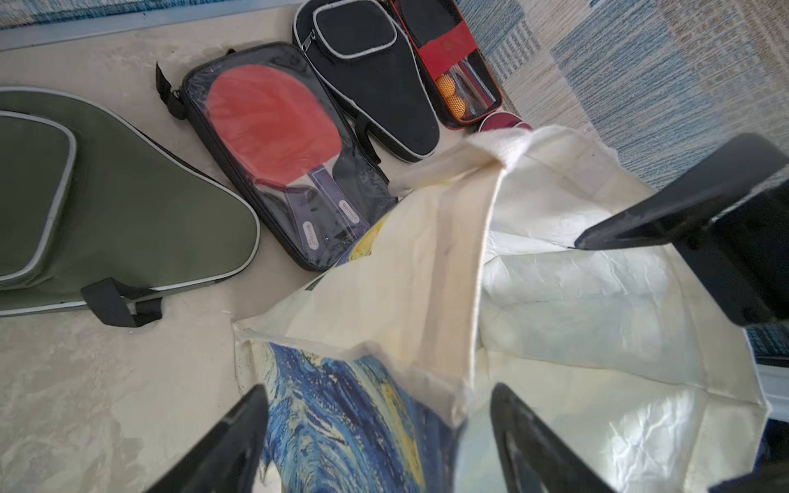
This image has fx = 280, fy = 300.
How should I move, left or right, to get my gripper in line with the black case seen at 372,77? left
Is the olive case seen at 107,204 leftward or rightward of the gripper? left
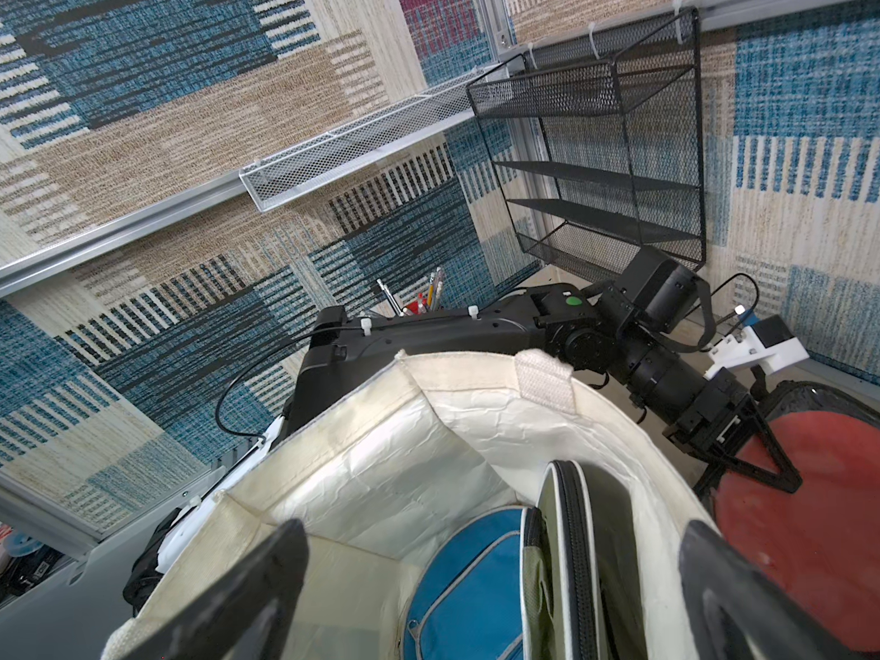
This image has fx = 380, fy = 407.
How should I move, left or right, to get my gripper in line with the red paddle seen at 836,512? right
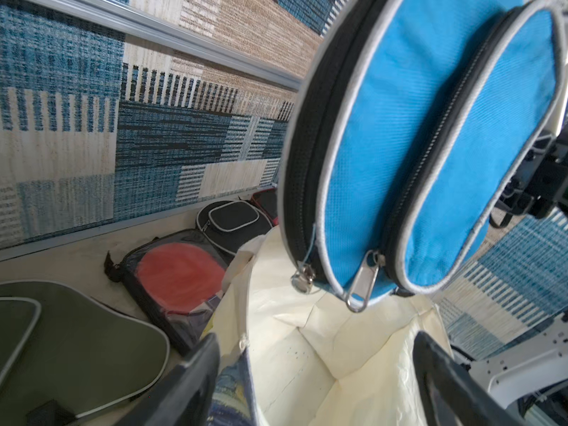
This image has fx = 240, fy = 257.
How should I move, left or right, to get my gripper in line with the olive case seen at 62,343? left
